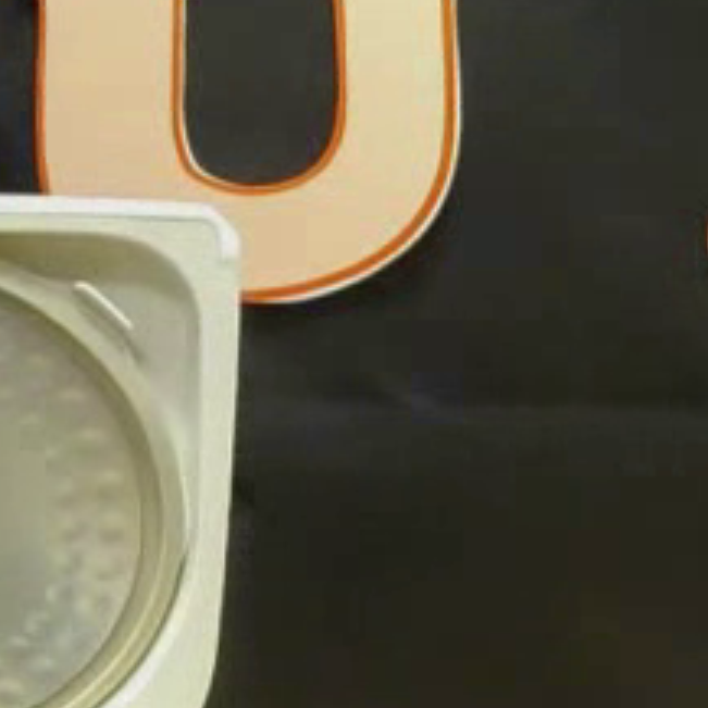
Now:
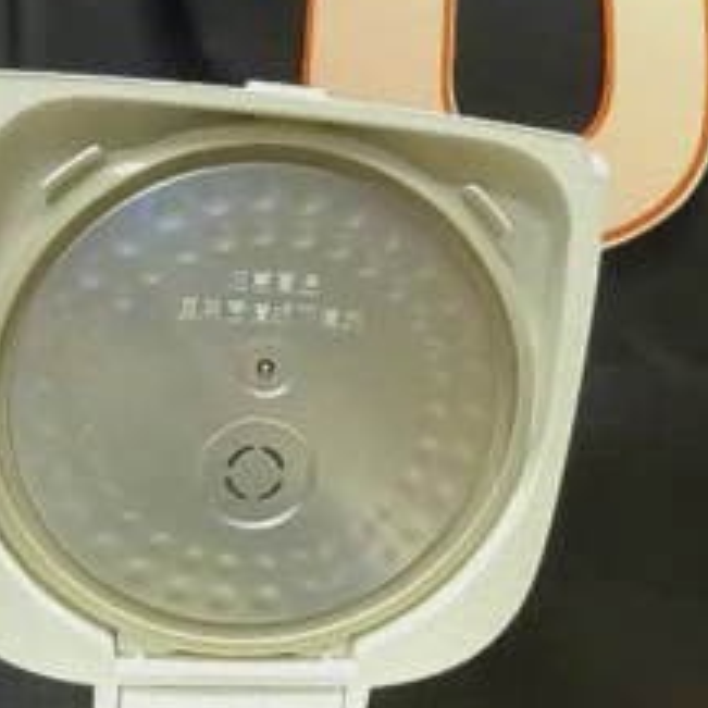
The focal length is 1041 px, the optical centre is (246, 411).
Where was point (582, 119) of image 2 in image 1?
[310, 151]
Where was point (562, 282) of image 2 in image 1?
[197, 373]
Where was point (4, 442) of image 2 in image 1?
out of view
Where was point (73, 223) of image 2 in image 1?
out of view
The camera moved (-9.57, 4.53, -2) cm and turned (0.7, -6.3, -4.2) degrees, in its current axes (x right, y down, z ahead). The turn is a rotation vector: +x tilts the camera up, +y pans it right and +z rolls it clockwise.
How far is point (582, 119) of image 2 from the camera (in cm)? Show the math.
Same point in image 1: (310, 151)
Lens distortion: too large to triangulate
Depth by eye ≈ 63.3 cm
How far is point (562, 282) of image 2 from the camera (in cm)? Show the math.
Same point in image 1: (197, 373)
Lens distortion: too large to triangulate
Depth by eye ≈ 37.4 cm
